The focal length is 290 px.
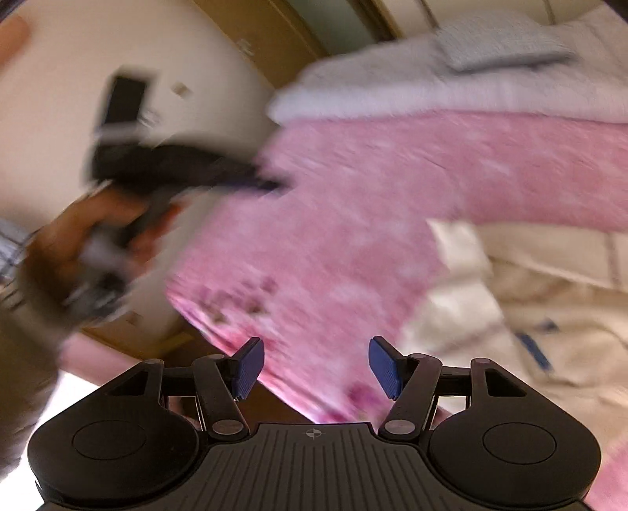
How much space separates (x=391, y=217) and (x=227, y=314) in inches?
19.36

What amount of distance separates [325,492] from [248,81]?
7.411 ft

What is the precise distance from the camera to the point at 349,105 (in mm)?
978

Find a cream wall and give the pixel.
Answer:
(79,59)

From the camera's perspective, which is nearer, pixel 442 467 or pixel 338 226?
pixel 442 467

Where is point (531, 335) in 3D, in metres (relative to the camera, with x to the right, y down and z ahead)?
(0.318, 0.090, 0.341)

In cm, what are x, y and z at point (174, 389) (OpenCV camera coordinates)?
(-4.5, 3.6, 8.1)

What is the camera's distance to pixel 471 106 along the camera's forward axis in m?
0.66

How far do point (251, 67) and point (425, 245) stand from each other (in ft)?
6.46

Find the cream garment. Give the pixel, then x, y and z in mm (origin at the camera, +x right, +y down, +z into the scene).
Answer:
[541, 314], at (341, 61, 346)

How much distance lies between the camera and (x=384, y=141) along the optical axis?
31.63 inches

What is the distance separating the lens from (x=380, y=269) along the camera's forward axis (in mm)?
576

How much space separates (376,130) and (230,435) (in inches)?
38.20

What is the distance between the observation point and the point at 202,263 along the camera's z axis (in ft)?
3.29

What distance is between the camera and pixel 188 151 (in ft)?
0.55

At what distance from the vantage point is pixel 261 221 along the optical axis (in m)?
0.93

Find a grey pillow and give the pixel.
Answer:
(499, 43)

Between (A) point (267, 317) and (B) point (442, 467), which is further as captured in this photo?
(A) point (267, 317)

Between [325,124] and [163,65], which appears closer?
[325,124]

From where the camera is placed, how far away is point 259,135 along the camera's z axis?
1.94 meters
